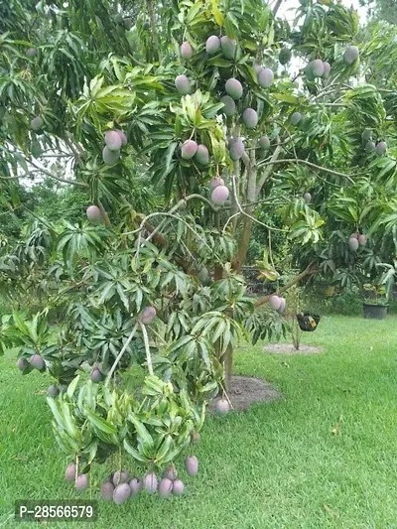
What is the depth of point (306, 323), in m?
4.805
